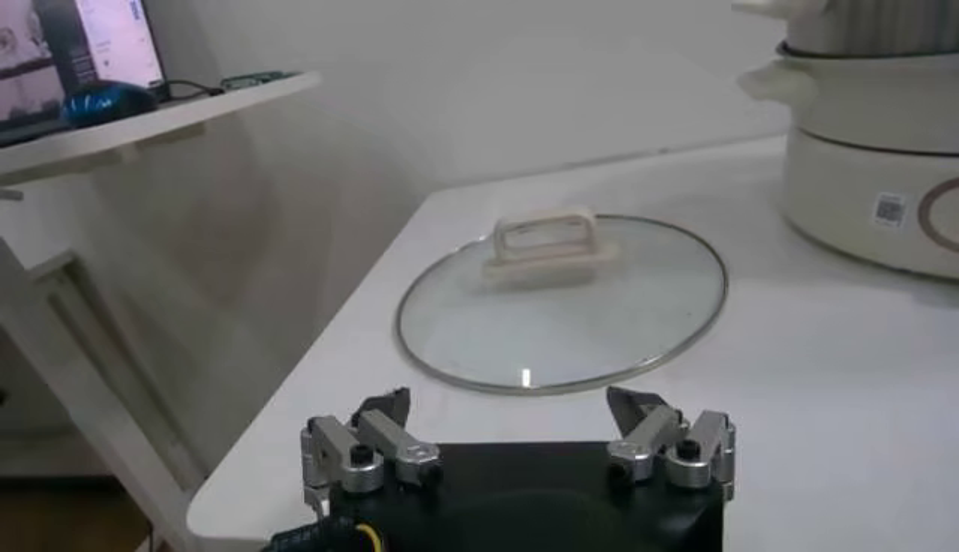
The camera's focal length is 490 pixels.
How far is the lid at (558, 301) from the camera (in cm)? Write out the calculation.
True size ≈ 27.7 cm
Edges: (395, 326), (727, 277)
Size in the image = √((727 - 395)² + (326 - 277)²) = 336 px
Distance from the camera = focal length · true size / size in the image = 490 · 27.7 / 336 = 40.4 cm
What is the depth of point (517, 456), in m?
0.162
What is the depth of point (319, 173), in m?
0.813
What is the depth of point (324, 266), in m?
0.898
